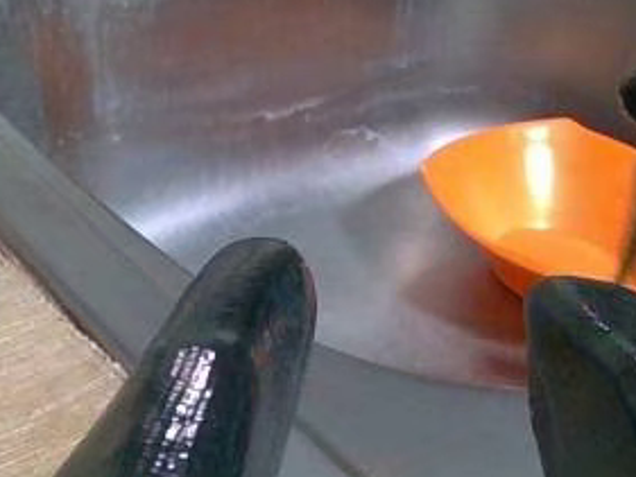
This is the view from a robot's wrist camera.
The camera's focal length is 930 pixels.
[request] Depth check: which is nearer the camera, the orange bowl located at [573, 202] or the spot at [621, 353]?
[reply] the spot at [621, 353]
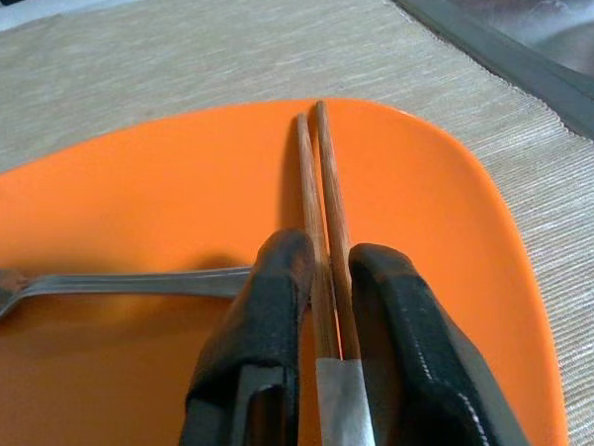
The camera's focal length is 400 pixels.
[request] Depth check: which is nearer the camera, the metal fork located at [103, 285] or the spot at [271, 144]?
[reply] the metal fork located at [103, 285]
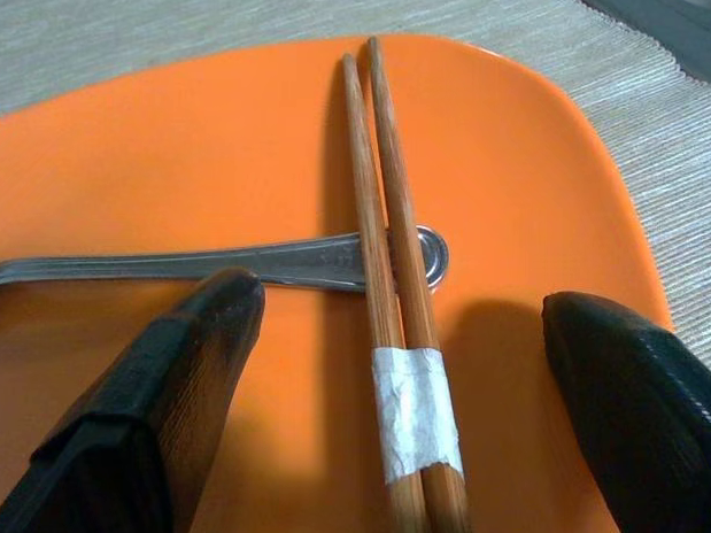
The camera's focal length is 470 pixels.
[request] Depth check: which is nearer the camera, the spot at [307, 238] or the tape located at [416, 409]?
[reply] the tape located at [416, 409]
